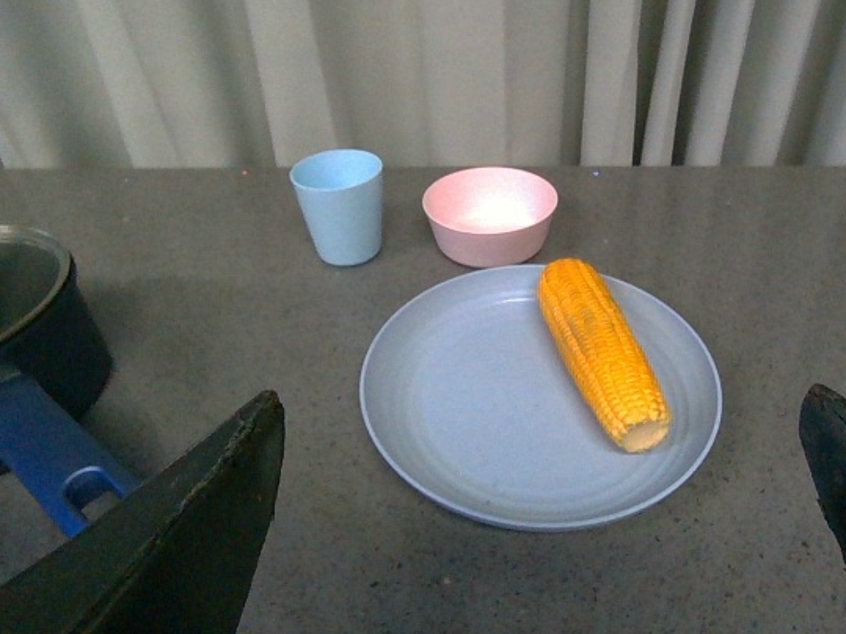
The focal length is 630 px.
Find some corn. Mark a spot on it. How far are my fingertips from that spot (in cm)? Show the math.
Where the fingertips would meet: pixel (537, 405), depth: about 10.0 cm
Corn: pixel (601, 349), depth: about 38.6 cm
Forward = object depth - fingertip depth = 38.6 - 10.0 = 28.6 cm
Right of the fingertips: about 6.2 cm
Down from the fingertips: about 3.0 cm
Total distance = sqrt(forward^2 + right^2 + down^2) = sqrt(28.6^2 + 6.2^2 + 3.0^2) = 29.4 cm
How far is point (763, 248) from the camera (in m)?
0.572
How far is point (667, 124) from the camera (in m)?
0.692
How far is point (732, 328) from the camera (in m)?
0.478
